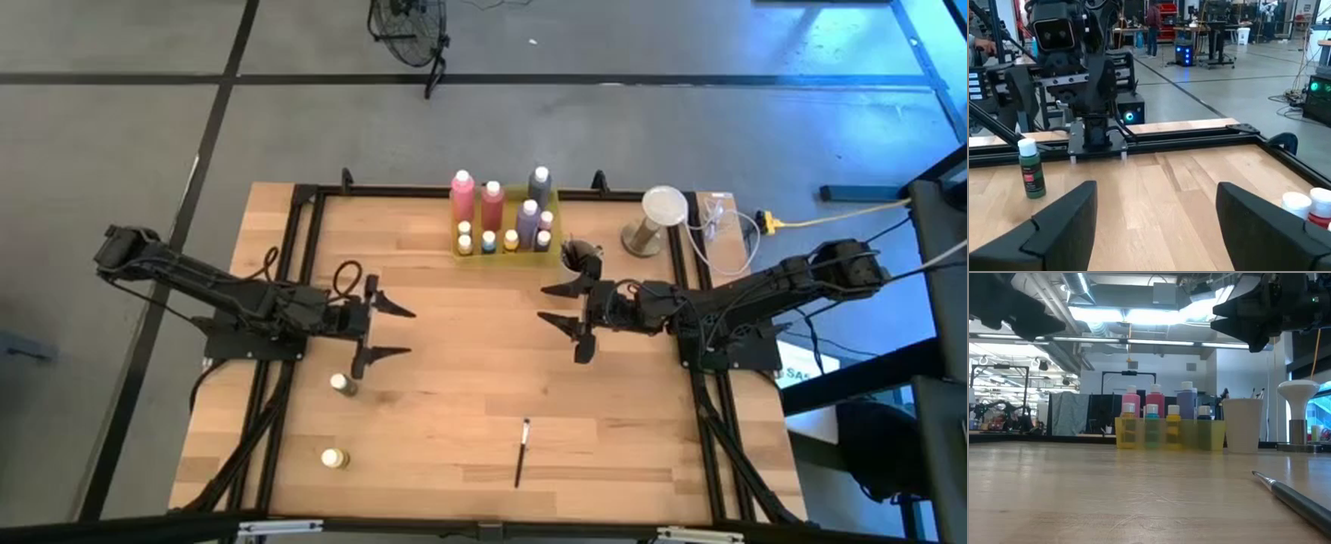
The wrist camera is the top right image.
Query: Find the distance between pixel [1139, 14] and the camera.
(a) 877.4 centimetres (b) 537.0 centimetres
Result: b
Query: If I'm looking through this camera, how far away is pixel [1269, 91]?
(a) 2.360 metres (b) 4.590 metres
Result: b
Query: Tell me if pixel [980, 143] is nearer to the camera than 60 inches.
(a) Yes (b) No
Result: a
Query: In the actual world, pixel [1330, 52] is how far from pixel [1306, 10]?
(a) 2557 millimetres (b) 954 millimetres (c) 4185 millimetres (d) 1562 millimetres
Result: a
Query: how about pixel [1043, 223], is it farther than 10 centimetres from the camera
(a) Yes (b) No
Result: b
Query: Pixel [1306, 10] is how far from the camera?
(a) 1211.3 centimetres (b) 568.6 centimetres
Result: b
